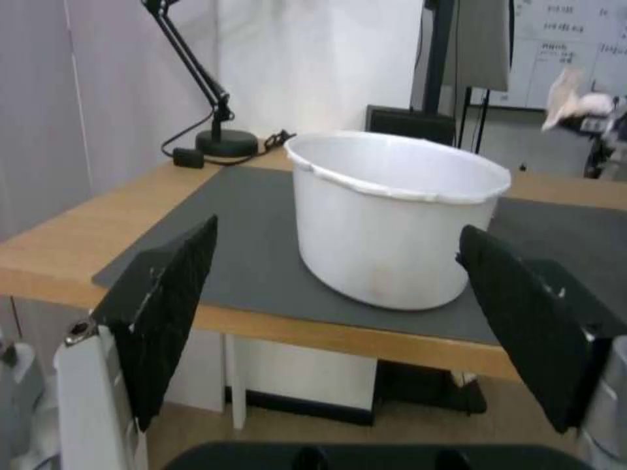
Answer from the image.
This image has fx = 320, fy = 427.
How far does the camera sit from the spot at pixel (292,320)?
0.28 m
Which has the lower depth value, the spot at pixel (260,180) or the spot at pixel (517,103)?
the spot at pixel (260,180)
Based on this photo, what's the distance between the spot at pixel (134,25) and the spot at pixel (260,180)?
0.61 m
Find the distance between the spot at pixel (441,386) and the camera.
1.25 m
how far away is the spot at pixel (531,299) from the spot at pixel (485,294)
0.02 m
Compute the depth of the spot at pixel (531,299) in camera coordinates.
0.09 m
The spot at pixel (485,294) or the spot at pixel (134,25), which one's closer?
the spot at pixel (485,294)
